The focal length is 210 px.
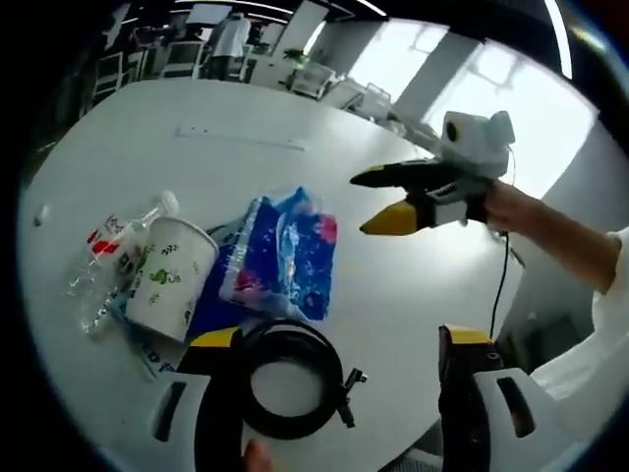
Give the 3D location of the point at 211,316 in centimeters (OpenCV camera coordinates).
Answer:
(-11.0, 6.6, 15.4)

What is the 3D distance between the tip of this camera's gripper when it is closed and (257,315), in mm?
90

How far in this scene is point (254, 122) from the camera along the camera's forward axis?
0.442 meters

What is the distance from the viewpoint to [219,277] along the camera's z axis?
176mm

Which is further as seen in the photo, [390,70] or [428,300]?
[390,70]

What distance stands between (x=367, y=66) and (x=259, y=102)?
3816mm

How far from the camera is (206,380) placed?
5.4 cm

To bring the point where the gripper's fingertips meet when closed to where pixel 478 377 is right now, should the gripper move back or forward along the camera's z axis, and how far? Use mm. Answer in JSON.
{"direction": "back", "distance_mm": 70}

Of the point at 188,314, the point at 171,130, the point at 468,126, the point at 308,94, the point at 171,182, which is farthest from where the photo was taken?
the point at 308,94

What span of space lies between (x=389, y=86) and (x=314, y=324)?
12.239 feet

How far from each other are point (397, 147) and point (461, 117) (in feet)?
2.857

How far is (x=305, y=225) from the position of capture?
0.749 feet

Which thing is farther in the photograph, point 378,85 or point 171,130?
point 378,85

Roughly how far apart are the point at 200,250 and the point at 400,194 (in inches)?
20.30

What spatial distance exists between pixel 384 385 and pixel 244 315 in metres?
0.172

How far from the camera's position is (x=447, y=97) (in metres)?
1.901

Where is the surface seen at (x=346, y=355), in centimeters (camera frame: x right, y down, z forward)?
(1.3, 12.1, 20.1)

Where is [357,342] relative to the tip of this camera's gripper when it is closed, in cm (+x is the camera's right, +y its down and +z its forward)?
(2.8, 6.3, 9.2)

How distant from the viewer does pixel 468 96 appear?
168.5 centimetres

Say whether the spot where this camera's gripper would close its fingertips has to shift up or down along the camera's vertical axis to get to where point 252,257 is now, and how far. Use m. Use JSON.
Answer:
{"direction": "up", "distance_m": 0.036}

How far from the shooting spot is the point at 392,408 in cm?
17.6

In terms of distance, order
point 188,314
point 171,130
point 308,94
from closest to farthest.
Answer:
point 188,314
point 171,130
point 308,94

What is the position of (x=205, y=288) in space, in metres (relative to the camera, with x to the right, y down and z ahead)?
(-0.121, 0.043, 0.165)

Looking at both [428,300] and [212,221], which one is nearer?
[212,221]

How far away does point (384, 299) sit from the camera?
27.7 centimetres

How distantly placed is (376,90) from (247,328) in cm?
239.0

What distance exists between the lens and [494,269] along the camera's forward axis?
2.017 feet
